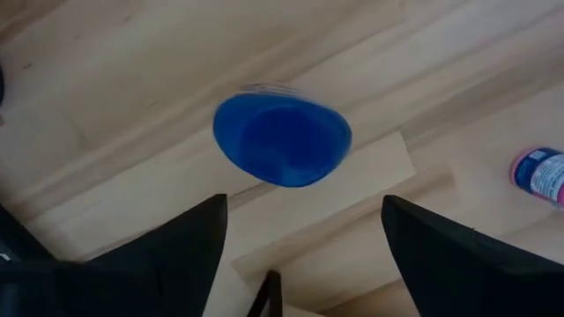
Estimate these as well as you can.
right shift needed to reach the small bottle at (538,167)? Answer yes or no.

yes

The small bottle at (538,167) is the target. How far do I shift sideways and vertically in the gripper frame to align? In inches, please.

7.0 right, 0.8 down

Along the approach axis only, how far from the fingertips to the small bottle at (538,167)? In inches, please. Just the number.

3.9

